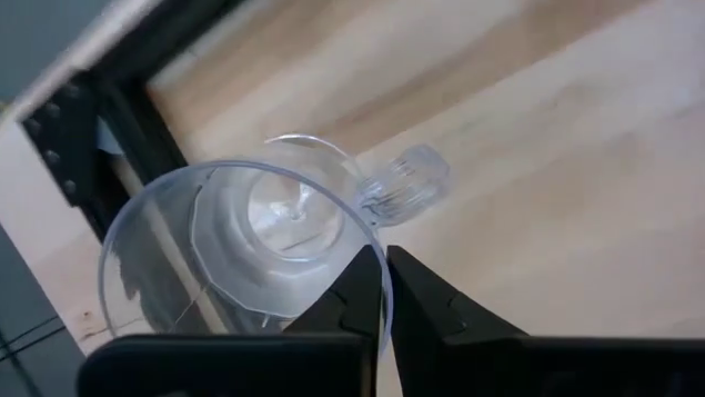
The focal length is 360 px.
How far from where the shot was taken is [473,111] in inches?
6.42

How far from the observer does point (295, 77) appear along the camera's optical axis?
0.183m

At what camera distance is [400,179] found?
0.585 feet

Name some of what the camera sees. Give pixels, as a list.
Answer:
- clear handled glass [238, 259]

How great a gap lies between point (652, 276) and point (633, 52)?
97 mm

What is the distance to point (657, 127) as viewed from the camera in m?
0.144

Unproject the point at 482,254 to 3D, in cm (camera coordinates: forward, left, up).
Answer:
(17.8, -6.5, -2.8)

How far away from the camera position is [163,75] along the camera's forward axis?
0.205 metres

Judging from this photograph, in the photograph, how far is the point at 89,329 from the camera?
0.916 ft

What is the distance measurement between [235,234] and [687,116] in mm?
187

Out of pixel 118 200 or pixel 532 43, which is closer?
pixel 532 43

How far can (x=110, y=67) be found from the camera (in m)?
0.197

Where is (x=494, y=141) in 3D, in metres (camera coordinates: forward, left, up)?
(0.163, -0.065, 0.026)

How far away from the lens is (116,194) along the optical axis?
223 millimetres

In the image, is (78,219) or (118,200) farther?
(78,219)

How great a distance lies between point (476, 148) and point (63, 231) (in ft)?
0.952

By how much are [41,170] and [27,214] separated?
0.040 m
